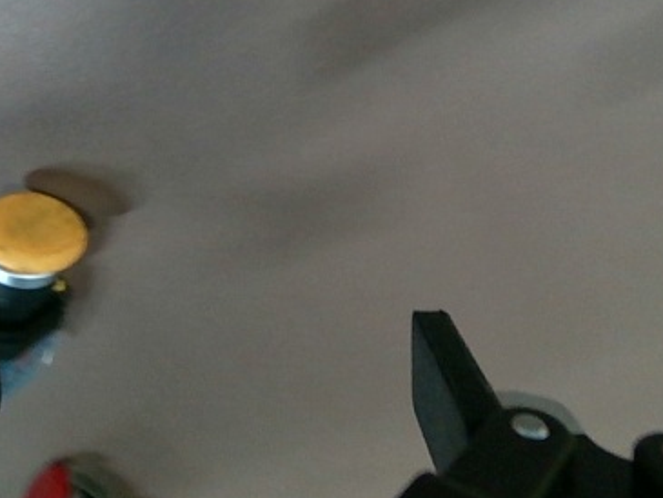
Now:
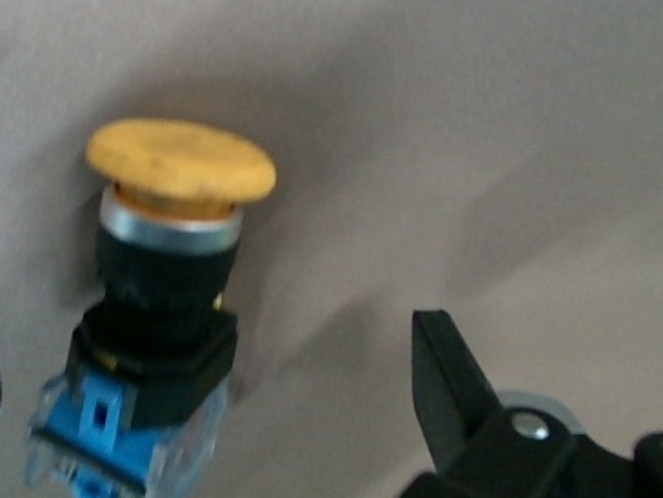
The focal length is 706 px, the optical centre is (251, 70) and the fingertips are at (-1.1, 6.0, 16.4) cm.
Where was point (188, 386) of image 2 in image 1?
[21, 342]
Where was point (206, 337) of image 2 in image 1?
[36, 318]
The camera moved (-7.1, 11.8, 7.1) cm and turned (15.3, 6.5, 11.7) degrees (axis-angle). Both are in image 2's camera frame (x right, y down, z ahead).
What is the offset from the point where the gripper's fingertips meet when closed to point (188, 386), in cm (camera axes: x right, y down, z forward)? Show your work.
Match in image 1: (21, 342)
Lens distortion: small
Corrected for the turn = (21, 342) rotated by (-15.3, -6.5, -11.7) degrees = (-24, 672)
Parallax in y = 672 - 386 = 286 px
Pixels from centre = 672 - 70 = 602 px
Depth = (focal length * move down - pixels from centre * move ahead) / parallax = (706 * 11.8 - 602 * 7.1) / 286 = (8330.8 - 4274.2) / 286 = 4056.6 / 286 = 14.2 cm
Right of the camera = (x - centre x) * depth / focal length = (188 - 251) * 14.2 / 706 = -1.3 cm
Down from the camera = (y - centre y) * depth / focal length = (386 - 70) * 14.2 / 706 = 6.4 cm
From the fingertips = (right, down, depth) - fingertips = (-1.3, 6.4, 14.2) - (-1.1, 6.0, 16.4) = (-0.2, 0.4, -2.2) cm
Would the fingertips close on that exact spot? yes
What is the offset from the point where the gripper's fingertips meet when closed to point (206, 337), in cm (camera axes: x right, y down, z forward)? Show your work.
Match in image 1: (36, 318)
Lens distortion: small
Corrected for the turn = (36, 318) rotated by (-15.3, -6.5, -11.7) degrees = (-9, 633)
Parallax in y = 633 - 337 = 296 px
Pixels from centre = 633 - 70 = 563 px
Depth = (focal length * move down - pixels from centre * move ahead) / parallax = (706 * 11.8 - 563 * 7.1) / 296 = (8330.8 - 3997.3) / 296 = 4333.5 / 296 = 14.6 cm
Right of the camera = (x - centre x) * depth / focal length = (206 - 251) * 14.6 / 706 = -0.9 cm
Down from the camera = (y - centre y) * depth / focal length = (337 - 70) * 14.6 / 706 = 5.5 cm
From the fingertips = (right, down, depth) - fingertips = (-0.9, 5.5, 14.6) - (-1.1, 6.0, 16.4) = (0.2, -0.5, -1.8) cm
Would the fingertips close on that exact spot? yes
